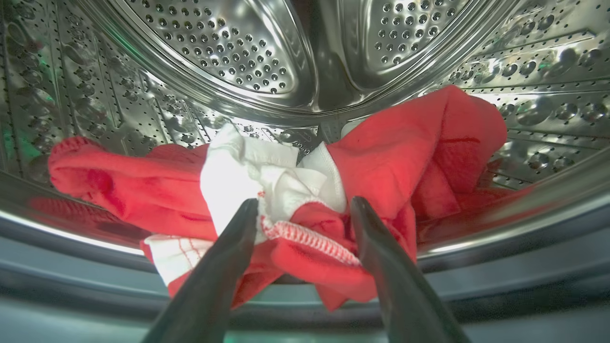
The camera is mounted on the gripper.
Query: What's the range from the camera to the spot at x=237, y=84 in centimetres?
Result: 32.9
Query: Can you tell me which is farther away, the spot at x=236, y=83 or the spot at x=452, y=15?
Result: spot at x=236, y=83
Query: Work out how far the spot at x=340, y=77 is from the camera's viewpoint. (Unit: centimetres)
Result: 32.4
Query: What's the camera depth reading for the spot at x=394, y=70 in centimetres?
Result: 31.3
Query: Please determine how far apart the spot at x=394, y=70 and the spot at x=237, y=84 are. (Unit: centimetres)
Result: 21.8
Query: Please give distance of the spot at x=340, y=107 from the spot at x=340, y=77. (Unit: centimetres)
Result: 4.2
